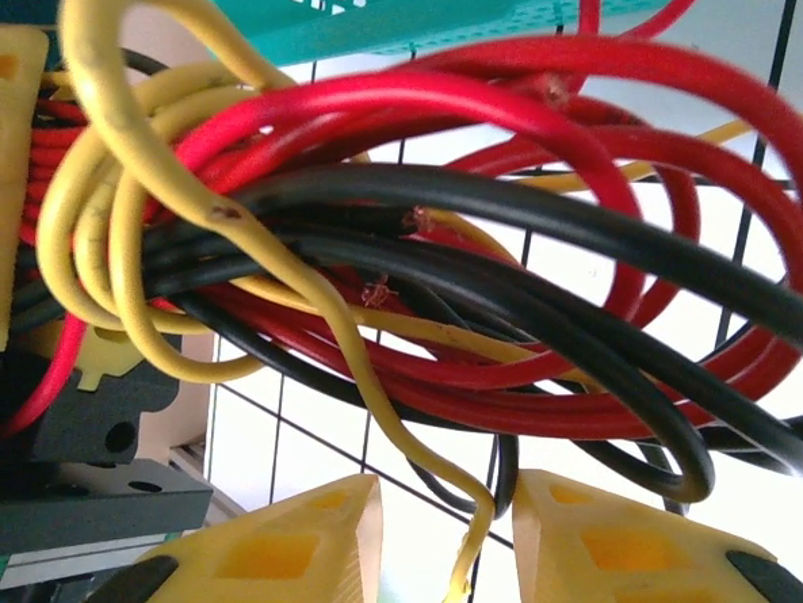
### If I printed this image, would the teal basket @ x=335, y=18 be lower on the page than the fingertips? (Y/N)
N

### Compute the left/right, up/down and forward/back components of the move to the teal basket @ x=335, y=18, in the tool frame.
left 4.2 cm, up 7.9 cm and forward 17.6 cm

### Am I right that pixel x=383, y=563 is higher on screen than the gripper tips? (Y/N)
N

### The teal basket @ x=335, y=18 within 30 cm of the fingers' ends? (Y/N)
Y

